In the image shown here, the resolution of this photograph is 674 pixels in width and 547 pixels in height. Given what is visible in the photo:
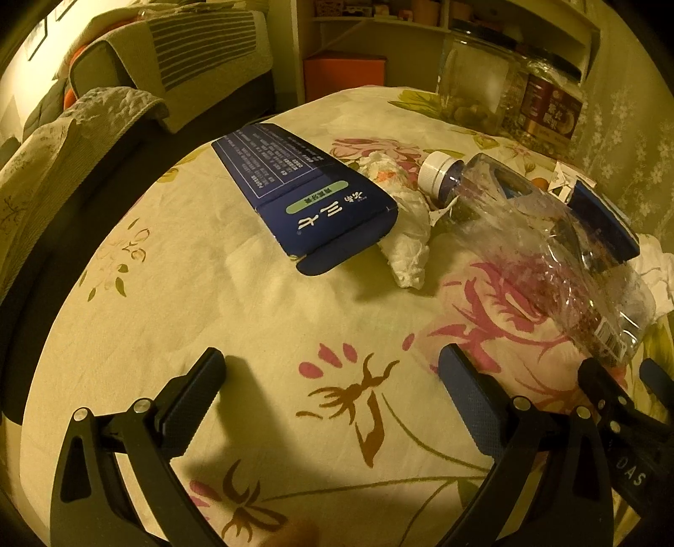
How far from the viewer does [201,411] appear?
81 millimetres

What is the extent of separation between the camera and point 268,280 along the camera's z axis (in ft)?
0.443

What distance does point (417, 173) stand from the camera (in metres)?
0.196

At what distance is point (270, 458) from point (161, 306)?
102 millimetres

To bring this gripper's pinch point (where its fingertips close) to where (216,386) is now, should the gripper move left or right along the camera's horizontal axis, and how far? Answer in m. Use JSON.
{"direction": "left", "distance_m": 0.049}

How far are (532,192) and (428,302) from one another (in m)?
0.089

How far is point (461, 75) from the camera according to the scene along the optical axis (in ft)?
0.772

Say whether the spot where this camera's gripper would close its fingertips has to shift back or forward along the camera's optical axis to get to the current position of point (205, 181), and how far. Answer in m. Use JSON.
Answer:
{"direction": "forward", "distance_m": 0.068}

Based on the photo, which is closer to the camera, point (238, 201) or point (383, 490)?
point (383, 490)

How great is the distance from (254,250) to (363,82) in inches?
30.98

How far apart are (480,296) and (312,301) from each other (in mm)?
92

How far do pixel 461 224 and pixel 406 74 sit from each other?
44.60 inches

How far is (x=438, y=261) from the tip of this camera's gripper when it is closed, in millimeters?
77

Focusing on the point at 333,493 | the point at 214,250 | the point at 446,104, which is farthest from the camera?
the point at 446,104

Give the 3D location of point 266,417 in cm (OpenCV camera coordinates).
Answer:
(-2.8, 5.7, 9.5)

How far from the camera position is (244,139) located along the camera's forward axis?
161mm

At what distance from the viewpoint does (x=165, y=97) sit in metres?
0.376

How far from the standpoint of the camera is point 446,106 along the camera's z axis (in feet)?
0.905

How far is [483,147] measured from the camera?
24.1 cm

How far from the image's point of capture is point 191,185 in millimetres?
197

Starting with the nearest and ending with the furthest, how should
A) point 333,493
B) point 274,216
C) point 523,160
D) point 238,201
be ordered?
point 333,493, point 274,216, point 238,201, point 523,160

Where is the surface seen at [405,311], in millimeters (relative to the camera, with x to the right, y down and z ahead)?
(36, 16, 124)

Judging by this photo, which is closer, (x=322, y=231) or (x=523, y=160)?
(x=322, y=231)

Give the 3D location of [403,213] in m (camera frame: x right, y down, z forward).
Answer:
(0.034, -0.032, 0.120)

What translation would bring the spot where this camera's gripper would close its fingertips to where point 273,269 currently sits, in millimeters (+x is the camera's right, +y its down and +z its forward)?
(-32, -40, 9)

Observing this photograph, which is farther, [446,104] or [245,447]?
[446,104]

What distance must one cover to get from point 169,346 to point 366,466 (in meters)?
0.110
